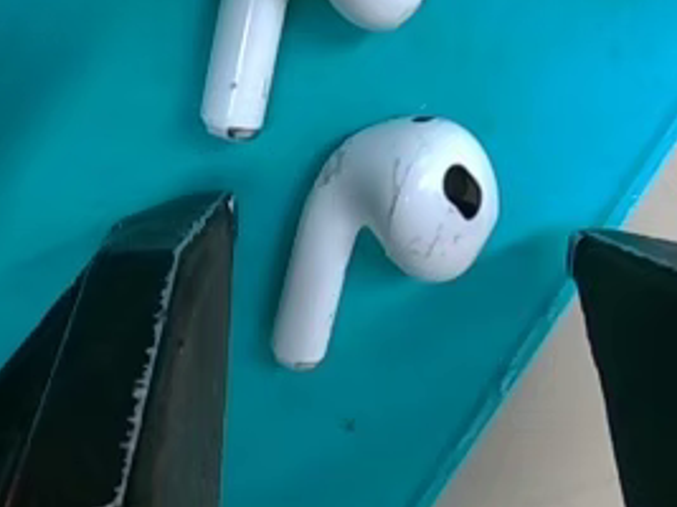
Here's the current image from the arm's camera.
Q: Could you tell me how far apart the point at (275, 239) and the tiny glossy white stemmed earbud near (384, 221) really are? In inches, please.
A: About 0.6 inches, straight-line.
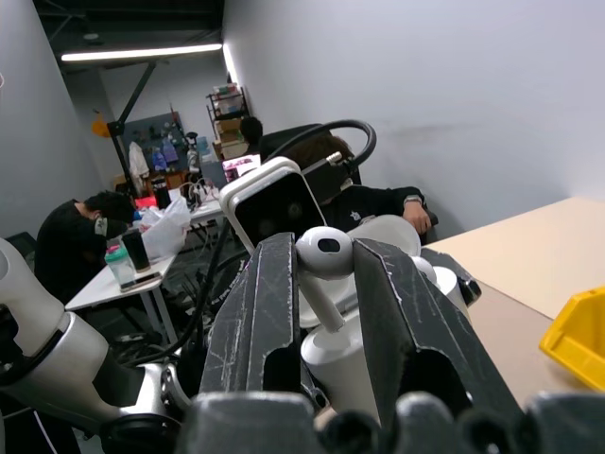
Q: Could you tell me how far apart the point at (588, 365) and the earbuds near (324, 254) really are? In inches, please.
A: About 13.8 inches, straight-line.
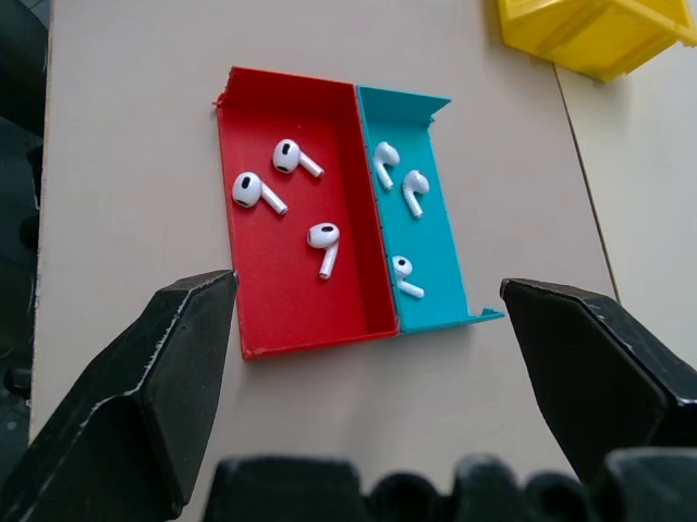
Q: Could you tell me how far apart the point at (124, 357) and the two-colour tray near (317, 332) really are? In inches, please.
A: About 6.4 inches, straight-line.
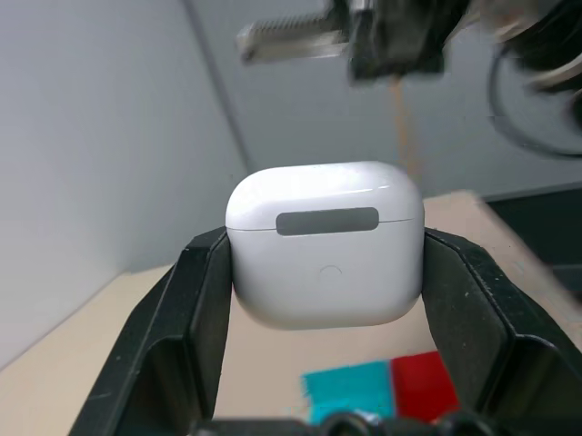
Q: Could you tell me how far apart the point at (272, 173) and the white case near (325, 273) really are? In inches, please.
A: About 1.1 inches, straight-line.
